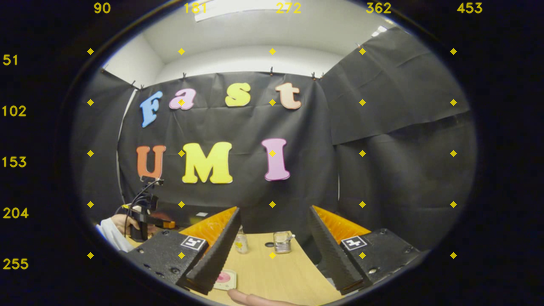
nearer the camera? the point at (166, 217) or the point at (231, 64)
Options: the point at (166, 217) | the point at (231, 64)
the point at (166, 217)
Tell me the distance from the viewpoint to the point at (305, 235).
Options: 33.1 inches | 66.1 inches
33.1 inches
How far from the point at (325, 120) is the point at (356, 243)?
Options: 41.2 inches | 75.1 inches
41.2 inches
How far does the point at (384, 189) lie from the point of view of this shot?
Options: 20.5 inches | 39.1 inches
20.5 inches
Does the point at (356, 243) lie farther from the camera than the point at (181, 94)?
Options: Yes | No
No
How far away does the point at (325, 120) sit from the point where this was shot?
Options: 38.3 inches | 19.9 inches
38.3 inches
